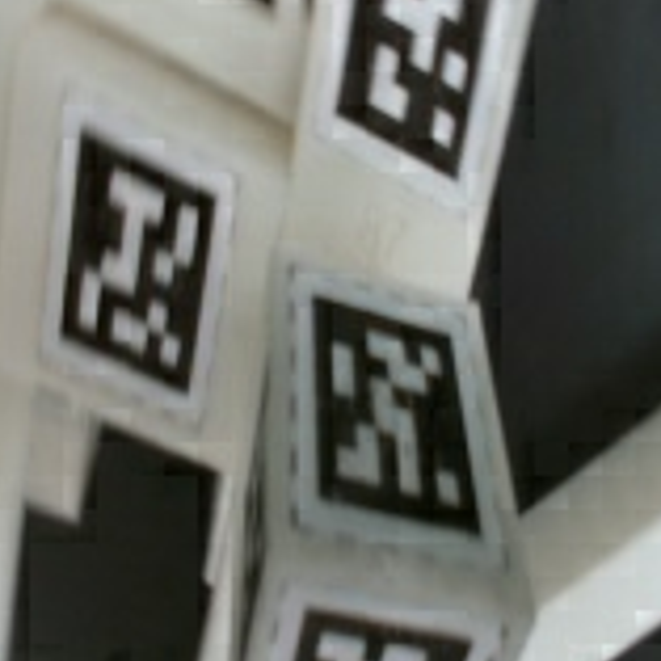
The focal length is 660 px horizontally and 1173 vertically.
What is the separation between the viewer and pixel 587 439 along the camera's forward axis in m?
0.218

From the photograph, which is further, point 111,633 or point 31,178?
point 111,633

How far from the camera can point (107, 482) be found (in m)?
0.220

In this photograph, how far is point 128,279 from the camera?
0.338 feet

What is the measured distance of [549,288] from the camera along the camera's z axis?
20.6 centimetres

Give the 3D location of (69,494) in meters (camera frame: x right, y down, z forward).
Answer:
(-0.073, 0.026, 0.192)

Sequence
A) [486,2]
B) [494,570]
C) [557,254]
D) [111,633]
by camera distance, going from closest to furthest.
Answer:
[494,570] → [486,2] → [557,254] → [111,633]

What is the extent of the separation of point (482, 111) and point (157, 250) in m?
0.050

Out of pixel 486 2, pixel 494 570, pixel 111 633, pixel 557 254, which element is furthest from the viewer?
pixel 111 633

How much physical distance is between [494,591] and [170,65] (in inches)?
2.55

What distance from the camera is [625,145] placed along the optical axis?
7.80 inches

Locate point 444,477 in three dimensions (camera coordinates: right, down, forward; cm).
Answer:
(1.3, 1.0, 7.7)

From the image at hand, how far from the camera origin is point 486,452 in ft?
0.263

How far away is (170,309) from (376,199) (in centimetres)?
3.3

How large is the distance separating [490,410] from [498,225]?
125 mm

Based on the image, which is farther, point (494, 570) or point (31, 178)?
point (31, 178)

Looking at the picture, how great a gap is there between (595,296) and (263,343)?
13.9 centimetres

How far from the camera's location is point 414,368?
84 millimetres

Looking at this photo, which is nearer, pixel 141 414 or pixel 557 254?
pixel 141 414

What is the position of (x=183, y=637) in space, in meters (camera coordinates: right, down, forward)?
(-0.051, 0.060, 0.232)

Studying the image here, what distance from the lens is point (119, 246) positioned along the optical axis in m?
0.102

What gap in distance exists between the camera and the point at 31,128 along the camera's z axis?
9.8 centimetres

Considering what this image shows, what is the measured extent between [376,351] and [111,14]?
50 millimetres
